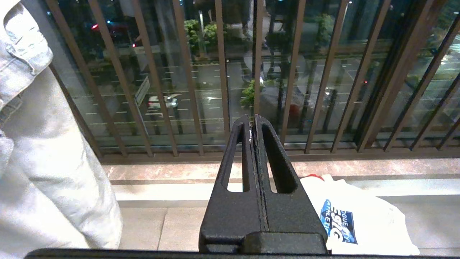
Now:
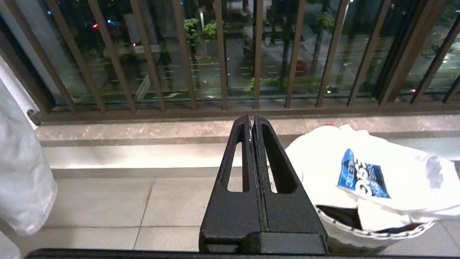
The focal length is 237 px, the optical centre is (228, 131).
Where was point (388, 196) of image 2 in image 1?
[355, 241]
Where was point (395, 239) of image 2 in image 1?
out of view
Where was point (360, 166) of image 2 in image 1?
[336, 213]
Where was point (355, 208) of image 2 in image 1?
[330, 250]
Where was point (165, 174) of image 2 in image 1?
[176, 205]
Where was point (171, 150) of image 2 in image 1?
[182, 186]
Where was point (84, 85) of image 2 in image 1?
[109, 134]
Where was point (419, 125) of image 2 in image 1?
[390, 168]
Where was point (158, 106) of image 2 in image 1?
[171, 149]
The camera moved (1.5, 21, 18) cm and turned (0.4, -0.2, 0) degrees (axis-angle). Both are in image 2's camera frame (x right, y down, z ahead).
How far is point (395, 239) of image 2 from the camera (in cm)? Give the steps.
In image 1: out of view, so can't triangulate
Depth by eye: about 57.1 cm
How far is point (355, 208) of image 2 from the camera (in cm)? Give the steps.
In image 1: (330, 250)
Lens distortion: small
Corrected for the turn = (330, 250) rotated by (-0.4, 0.2, 0) degrees = (331, 252)
Shift in y = 252 - 208 = 44 px
Pixels from centre = 252 - 131 = 121 px
Depth = (focal length * move down - pixels from centre * move ahead) / shift = (237 * 21 - 121 * 18) / 44 = (4977 - 2178) / 44 = 2799 / 44 = 63.6 cm
